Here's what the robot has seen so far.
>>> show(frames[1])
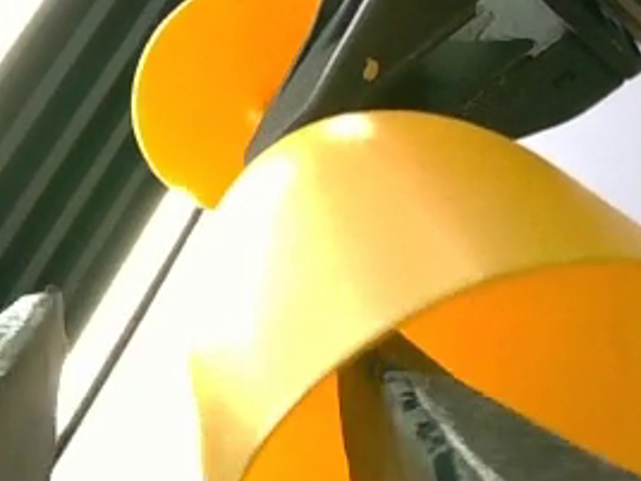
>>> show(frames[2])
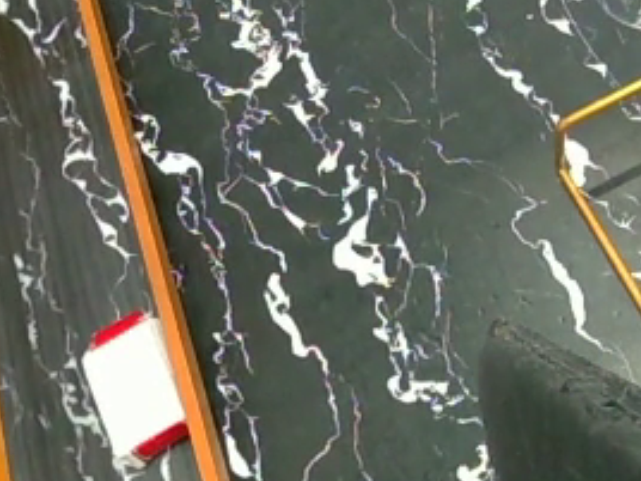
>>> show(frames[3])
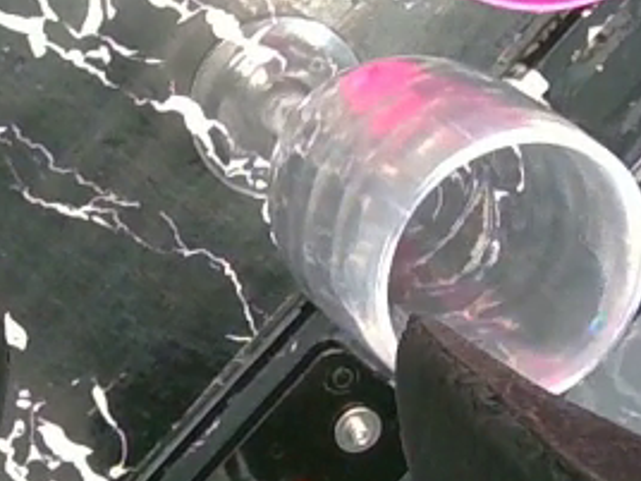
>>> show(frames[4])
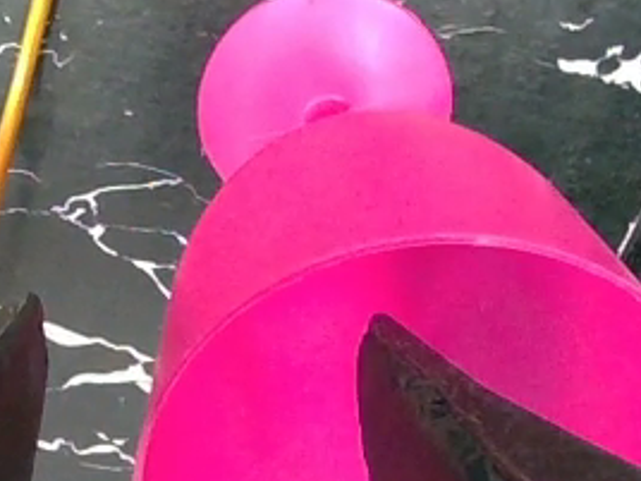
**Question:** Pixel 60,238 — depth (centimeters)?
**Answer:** about 29 cm

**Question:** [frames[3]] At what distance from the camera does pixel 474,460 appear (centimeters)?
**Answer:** about 11 cm

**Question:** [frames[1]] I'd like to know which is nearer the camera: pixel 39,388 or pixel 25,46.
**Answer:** pixel 39,388

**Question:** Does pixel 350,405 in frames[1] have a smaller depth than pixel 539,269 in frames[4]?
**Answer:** yes

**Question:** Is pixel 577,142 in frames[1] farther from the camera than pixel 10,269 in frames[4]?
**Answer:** yes

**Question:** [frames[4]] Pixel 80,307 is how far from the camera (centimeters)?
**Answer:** about 30 cm

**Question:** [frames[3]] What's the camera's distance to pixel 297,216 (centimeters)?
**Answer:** about 21 cm

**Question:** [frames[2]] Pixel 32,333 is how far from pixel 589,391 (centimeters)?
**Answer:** about 52 cm

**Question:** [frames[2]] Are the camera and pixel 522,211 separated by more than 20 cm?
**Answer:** yes

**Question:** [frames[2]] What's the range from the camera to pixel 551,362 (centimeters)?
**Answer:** about 12 cm

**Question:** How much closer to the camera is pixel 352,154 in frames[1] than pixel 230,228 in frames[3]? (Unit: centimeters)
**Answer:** 20 cm

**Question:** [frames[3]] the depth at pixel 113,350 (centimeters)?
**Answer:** about 36 cm

